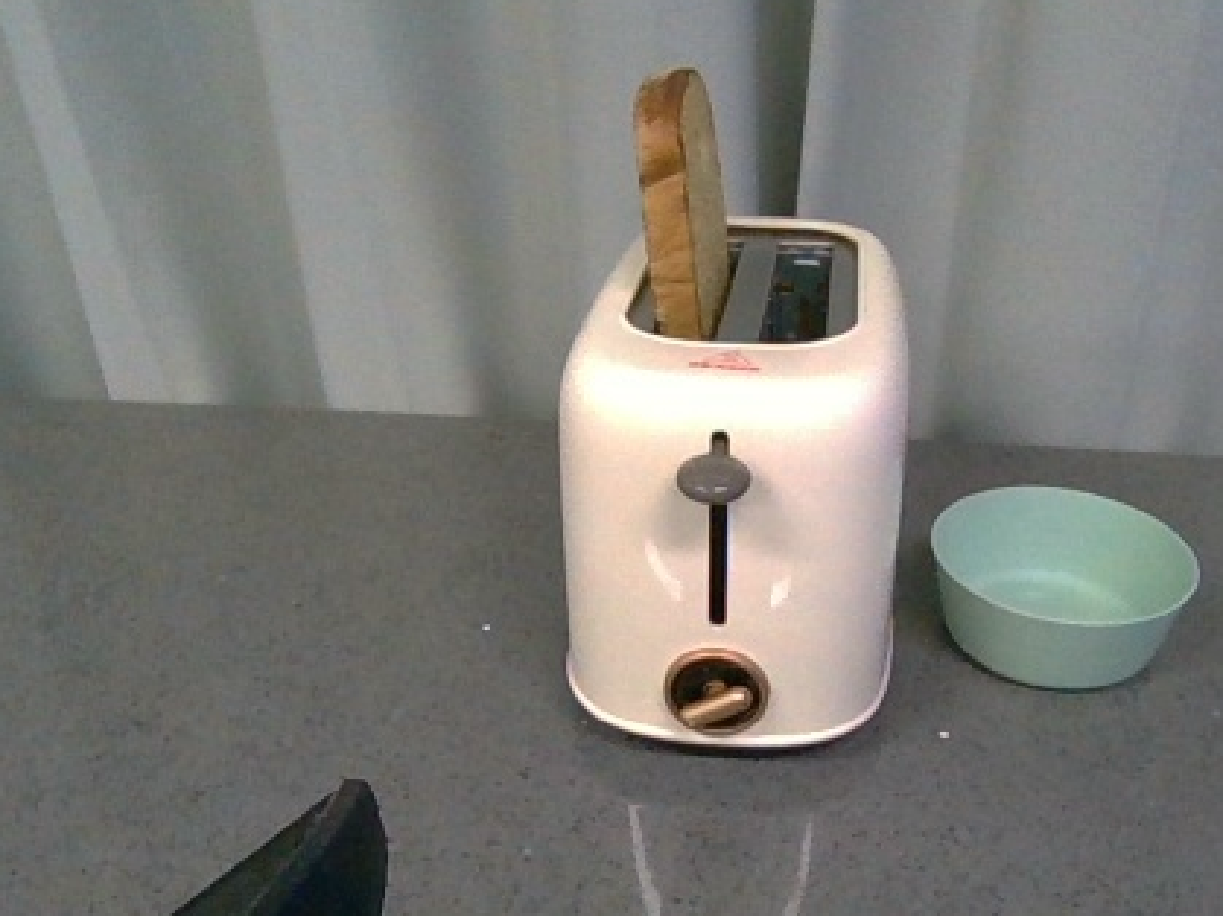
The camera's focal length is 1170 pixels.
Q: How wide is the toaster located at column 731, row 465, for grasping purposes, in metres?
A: 0.119 m
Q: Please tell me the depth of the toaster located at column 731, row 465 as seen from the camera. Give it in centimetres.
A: 37.2 cm
